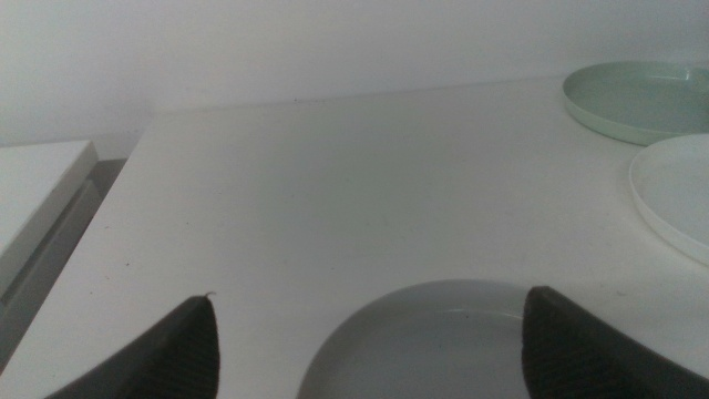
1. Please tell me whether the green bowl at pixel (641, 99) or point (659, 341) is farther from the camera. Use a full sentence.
Between point (659, 341) and the green bowl at pixel (641, 99), the one that lies farther from the camera is the green bowl at pixel (641, 99).
